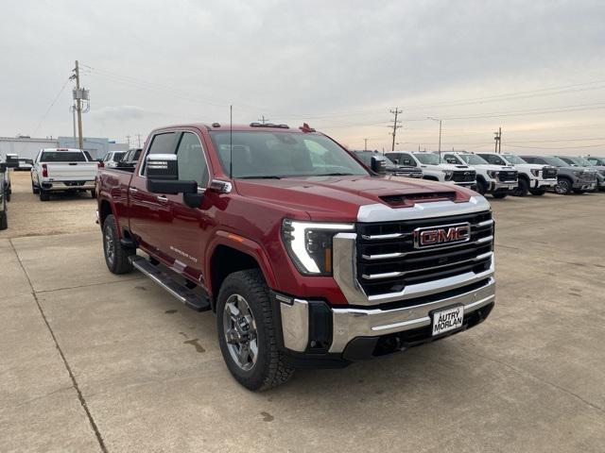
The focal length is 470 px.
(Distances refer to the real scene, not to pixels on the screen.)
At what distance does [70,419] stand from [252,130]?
2.71 meters

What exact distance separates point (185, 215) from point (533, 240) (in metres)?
7.74

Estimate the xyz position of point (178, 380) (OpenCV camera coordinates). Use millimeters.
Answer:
(-895, 1113, 3391)

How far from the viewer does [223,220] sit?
338 centimetres

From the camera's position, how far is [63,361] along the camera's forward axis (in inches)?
145

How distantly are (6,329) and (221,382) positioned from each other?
235 cm

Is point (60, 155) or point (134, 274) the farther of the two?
point (60, 155)

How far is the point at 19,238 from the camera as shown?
9242mm

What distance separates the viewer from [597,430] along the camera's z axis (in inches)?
111

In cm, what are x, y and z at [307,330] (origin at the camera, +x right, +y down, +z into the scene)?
(3, 59, 267)

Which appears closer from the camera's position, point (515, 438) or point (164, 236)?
point (515, 438)

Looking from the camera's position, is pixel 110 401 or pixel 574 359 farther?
pixel 574 359

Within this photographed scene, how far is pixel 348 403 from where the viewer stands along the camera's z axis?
3.12m

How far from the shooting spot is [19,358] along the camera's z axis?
3730 millimetres

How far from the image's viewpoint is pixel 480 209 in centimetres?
325

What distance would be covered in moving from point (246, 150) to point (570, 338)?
131 inches

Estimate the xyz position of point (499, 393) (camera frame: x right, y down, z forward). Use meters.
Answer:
(1.36, 1.16, 3.26)

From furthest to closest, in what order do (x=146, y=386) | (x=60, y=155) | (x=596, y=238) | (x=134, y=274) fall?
(x=60, y=155), (x=596, y=238), (x=134, y=274), (x=146, y=386)

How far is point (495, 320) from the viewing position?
4660mm

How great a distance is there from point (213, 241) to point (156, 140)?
2.20 metres

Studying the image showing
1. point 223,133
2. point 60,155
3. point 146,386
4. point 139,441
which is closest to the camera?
point 139,441

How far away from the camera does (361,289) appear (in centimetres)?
268

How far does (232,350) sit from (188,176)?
1649 mm
